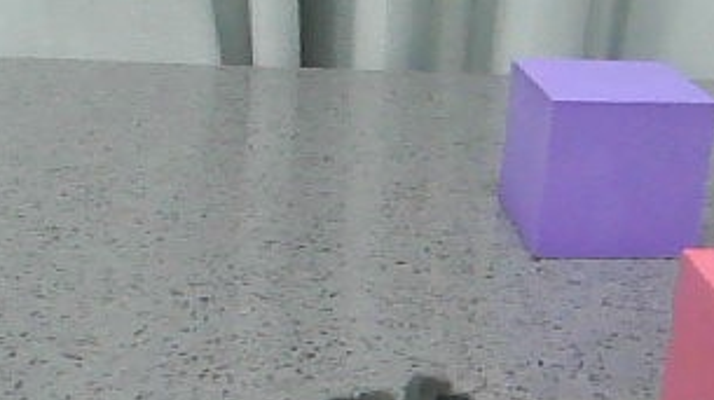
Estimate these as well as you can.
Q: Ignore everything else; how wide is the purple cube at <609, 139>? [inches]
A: 3.0 inches
